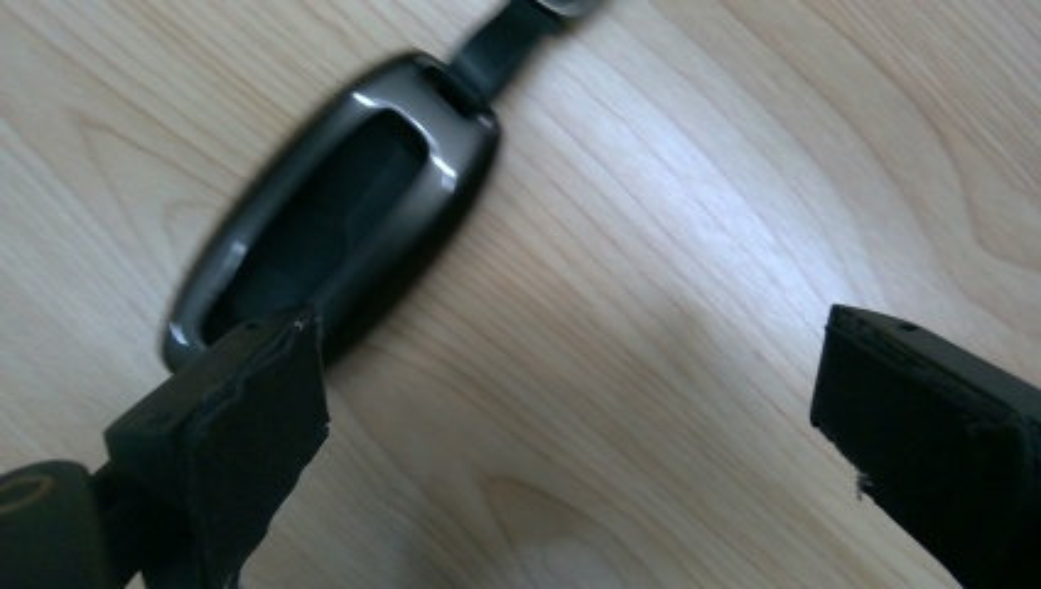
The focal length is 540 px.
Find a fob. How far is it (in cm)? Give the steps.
Location: (349, 214)
Edge pixels: (310, 122), (445, 237)
Size in pixels = √((445 − 310)² + (237 − 122)²) = 177 px
Actual size ≈ 3.5 cm
Distance = focal length × actual size ÷ size in pixels = 540 × 3.5 ÷ 177 = 10.7 cm
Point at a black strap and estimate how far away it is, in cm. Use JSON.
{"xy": [489, 57], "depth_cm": 11.3}
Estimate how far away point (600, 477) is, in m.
0.130
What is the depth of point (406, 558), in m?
0.132
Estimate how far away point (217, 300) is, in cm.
11.6
